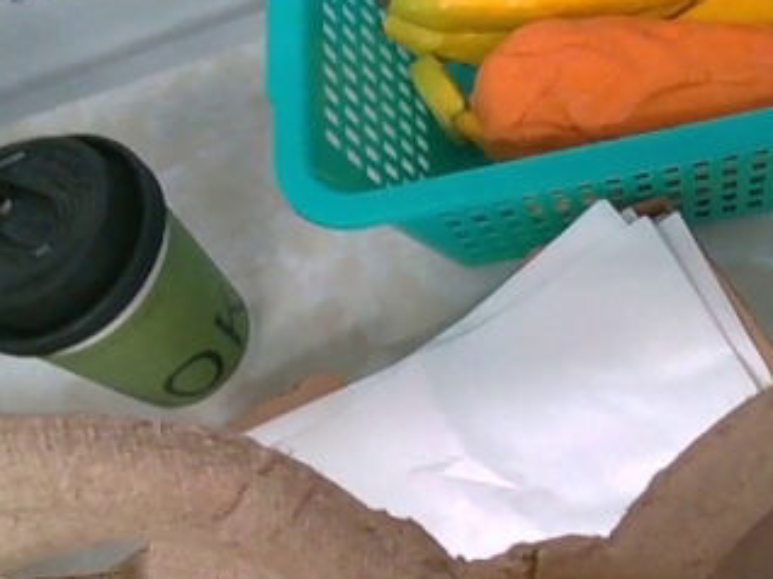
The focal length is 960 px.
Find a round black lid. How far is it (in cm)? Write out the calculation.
Location: (49, 229)
Opposite edges: (49, 139), (49, 353)
Span in pixels = 353 - 139 = 214 px
Real span ~ 7.9 cm
Depth = focal length * real span / span in pixels = 960 * 7.9 / 214 = 35.4 cm
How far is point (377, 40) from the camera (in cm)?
42.2
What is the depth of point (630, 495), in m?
0.338
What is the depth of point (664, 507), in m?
0.082
